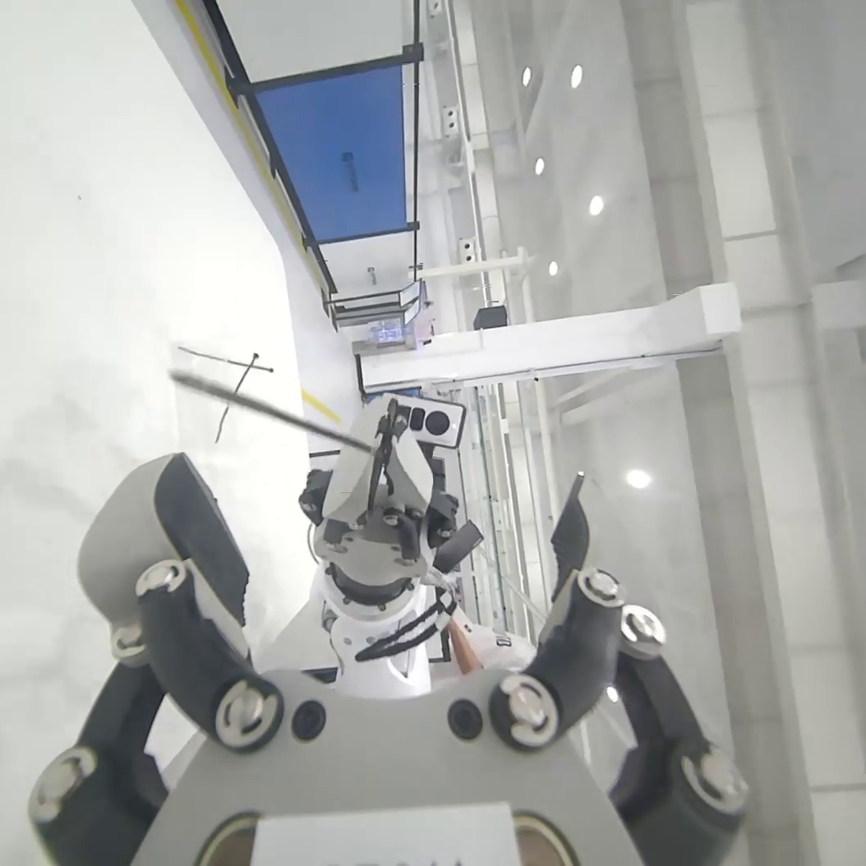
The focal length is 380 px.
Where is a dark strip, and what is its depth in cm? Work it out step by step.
Position in the image: (413, 53)
Edges: (237, 93), (422, 46)
Span in pixels = sqrt((422 - 237)^2 + (93 - 46)^2) = 191 px
Actual span: about 90.6 cm
Depth = focal length * actual span / span in pixels = 380 * 90.6 / 191 = 180.3 cm
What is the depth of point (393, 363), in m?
3.689
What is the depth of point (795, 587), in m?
2.300
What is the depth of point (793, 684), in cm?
229.3
